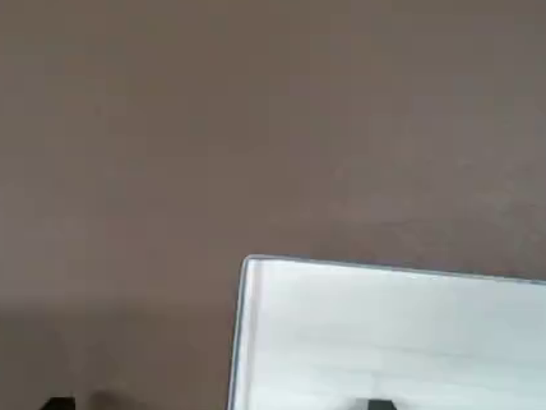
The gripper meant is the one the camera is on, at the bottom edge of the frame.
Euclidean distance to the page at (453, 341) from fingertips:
7.3 cm
